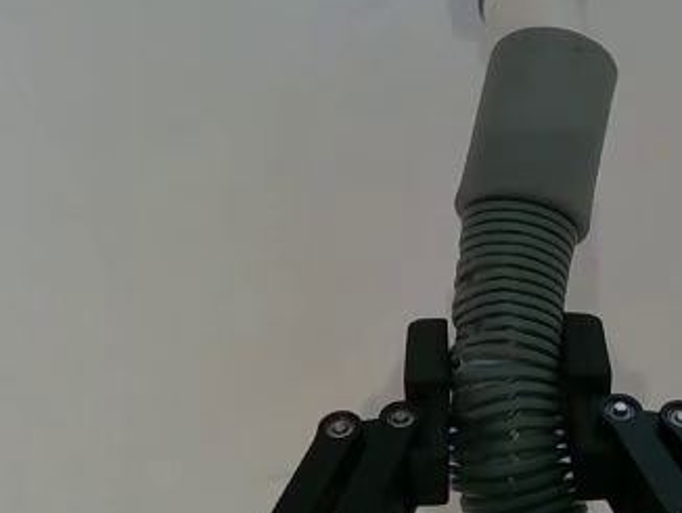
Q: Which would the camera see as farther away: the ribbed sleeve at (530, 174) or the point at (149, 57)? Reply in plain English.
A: The point at (149, 57) is further.
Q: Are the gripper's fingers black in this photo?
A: Yes, the gripper's fingers are black.
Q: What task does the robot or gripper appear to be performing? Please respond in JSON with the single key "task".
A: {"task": "gripping a flexible ribbed hose"}
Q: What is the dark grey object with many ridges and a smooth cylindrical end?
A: It appears to be a flexible corrugated hose with a smooth end cuff.
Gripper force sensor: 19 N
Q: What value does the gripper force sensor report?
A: The gripper force sensor reports 19 N.
